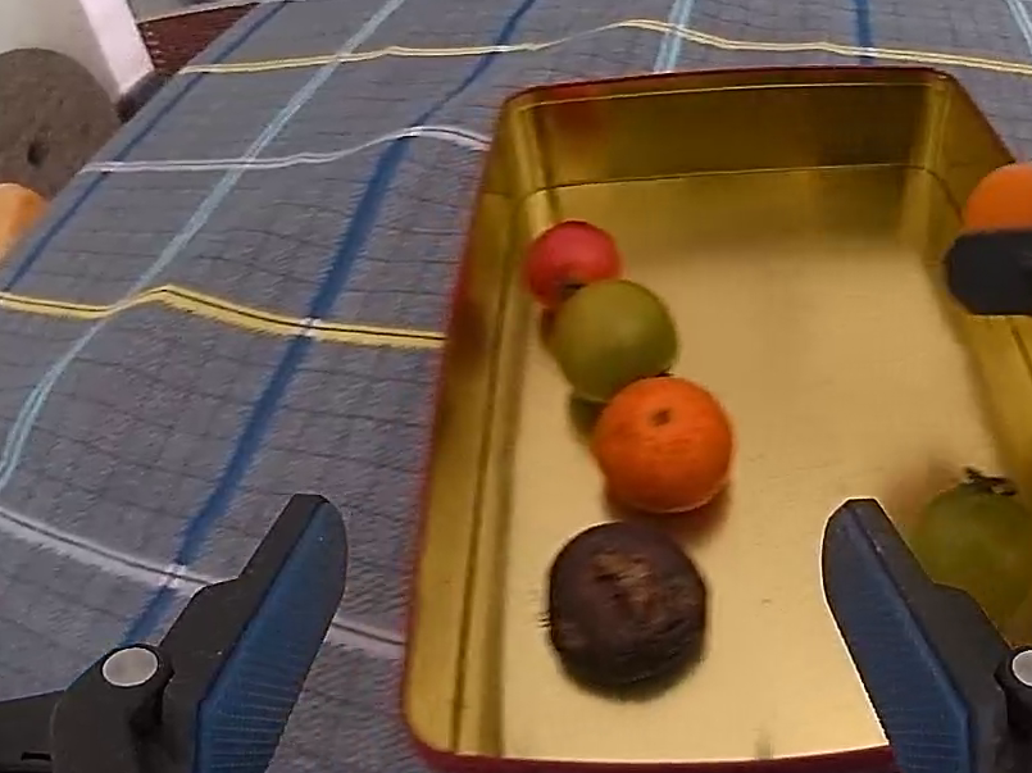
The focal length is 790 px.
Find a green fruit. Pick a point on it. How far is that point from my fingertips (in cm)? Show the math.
Where the fingertips would meet: at (579, 501), depth ≈ 13.1 cm
Green fruit: at (615, 333), depth ≈ 22.0 cm
Forward = object depth - fingertip depth = 22.0 - 13.1 = 8.9 cm
Right of the fingertips ≈ 1.0 cm
Down from the fingertips ≈ -2.4 cm
Total distance = √(forward² + right² + down²) = √(8.9² + 1.0² + (-2.4)²) = 9.3 cm
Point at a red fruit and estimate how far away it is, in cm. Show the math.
Location: (573, 253)
Edge pixels: (526, 281), (610, 238)
Apparent size = √((610 - 526)² + (281 - 238)²) = 94 px
Physical size ≈ 3.0 cm
Distance from the camera = focal length · physical size / apparent size = 790 · 3.0 / 94 = 25.2 cm
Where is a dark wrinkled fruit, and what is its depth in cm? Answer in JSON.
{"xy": [623, 582], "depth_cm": 16.8}
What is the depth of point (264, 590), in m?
0.085
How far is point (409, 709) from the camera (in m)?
0.131
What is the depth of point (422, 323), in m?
0.276
